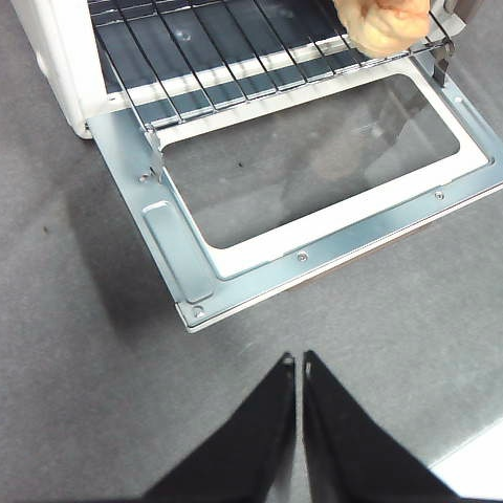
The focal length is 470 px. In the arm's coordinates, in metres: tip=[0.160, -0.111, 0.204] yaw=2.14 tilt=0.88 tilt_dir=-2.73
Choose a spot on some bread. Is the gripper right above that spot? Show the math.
Bread: at (381, 21)
Where the gripper would land: (246, 442)
Gap right in the picture ≈ 0.065 m
Gap up in the picture ≈ 0.240 m
Picture right, in the arm's axes = (cos(yaw), sin(yaw)) = (cos(2.14), sin(2.14)) = (-0.539, 0.842)
Picture up, in the arm's axes = (-sin(yaw), cos(yaw)) = (-0.842, -0.539)
Move = gap right * picture right + gap up * picture up = 0.065 * (-0.539, 0.842) + 0.240 * (-0.842, -0.539) = (-0.237, -0.075) m
Goal = tip + move = (0.160, -0.111) + (-0.237, -0.075) = (-0.077, -0.186) m
Length of the move = sqrt((-0.237)^2 + (-0.075)^2) = 0.249 m
Lined up (within 0.02 m)? 0.249 >= 0.02, so no
